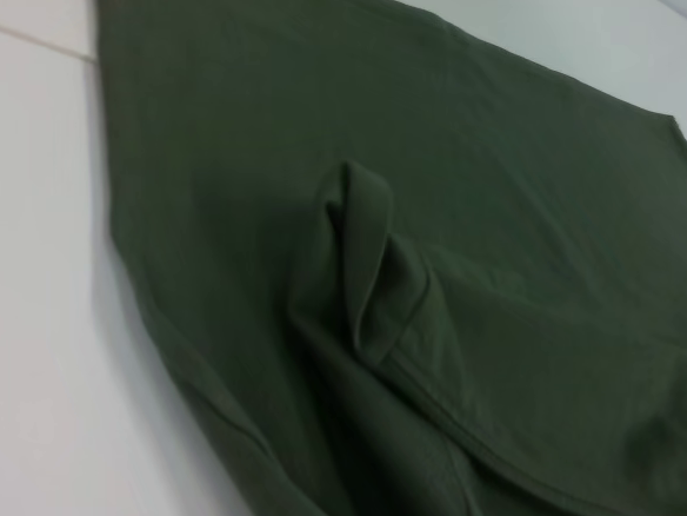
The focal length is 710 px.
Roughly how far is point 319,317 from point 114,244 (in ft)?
0.240

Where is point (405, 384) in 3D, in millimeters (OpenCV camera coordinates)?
(21, 44, 248)

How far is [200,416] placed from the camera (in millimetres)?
211

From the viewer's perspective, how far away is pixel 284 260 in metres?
0.266

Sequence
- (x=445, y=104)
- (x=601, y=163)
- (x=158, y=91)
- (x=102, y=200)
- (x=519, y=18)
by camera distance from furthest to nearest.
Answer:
(x=519, y=18) → (x=601, y=163) → (x=445, y=104) → (x=158, y=91) → (x=102, y=200)

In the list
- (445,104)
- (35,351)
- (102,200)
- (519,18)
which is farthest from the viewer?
(519,18)

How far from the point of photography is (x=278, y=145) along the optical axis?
0.309 meters

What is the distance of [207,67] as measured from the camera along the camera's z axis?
315 mm

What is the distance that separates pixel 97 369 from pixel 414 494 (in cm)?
10.1

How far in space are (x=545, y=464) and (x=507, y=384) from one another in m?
0.033

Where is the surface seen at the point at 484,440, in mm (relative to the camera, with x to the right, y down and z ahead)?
(49, 64, 254)

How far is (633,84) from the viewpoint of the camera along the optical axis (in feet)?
2.178

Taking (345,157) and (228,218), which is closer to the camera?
(228,218)

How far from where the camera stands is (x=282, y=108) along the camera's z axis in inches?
12.91

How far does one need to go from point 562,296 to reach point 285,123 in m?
0.157

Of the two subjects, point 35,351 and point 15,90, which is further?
point 15,90

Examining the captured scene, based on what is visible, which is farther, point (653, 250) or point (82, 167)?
point (653, 250)

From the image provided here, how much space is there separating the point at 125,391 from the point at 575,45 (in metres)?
0.559

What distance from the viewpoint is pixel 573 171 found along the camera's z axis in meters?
0.455

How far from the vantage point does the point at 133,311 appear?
221mm

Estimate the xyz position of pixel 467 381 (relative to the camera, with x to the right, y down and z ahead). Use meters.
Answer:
(0.046, 0.046, 0.268)

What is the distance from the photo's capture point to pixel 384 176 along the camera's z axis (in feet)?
1.110
